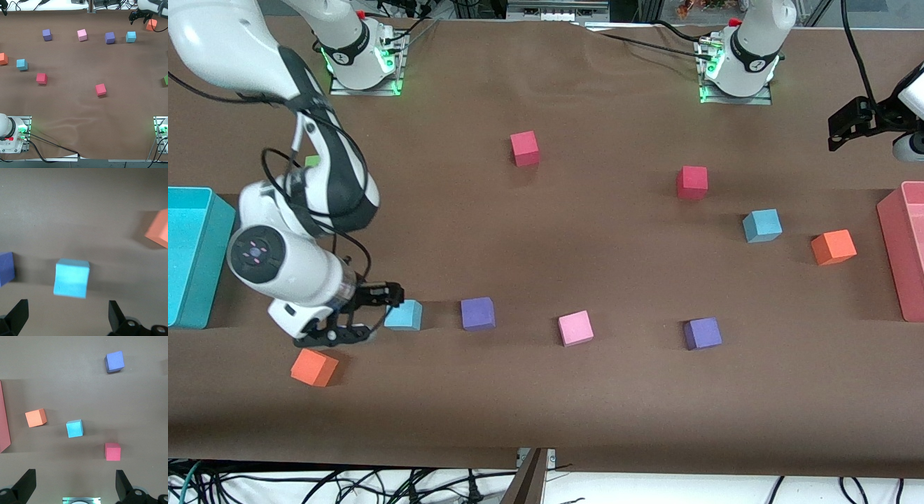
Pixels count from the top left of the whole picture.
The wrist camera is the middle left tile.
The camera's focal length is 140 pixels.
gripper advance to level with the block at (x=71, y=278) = 94mm
